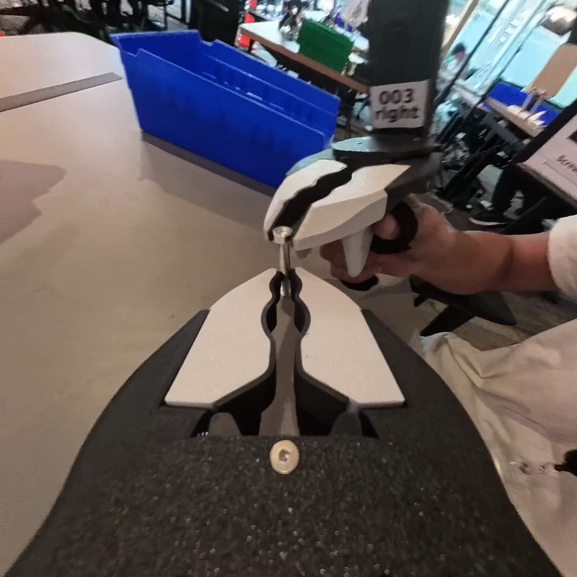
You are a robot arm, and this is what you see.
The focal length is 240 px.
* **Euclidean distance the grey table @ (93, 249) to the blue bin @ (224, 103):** 238 mm
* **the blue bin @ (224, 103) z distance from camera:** 308 mm
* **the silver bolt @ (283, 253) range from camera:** 126 mm
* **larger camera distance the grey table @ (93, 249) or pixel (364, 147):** the grey table @ (93, 249)
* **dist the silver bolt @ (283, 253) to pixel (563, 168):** 764 mm
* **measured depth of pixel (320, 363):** 73 mm
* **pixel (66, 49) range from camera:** 456 mm
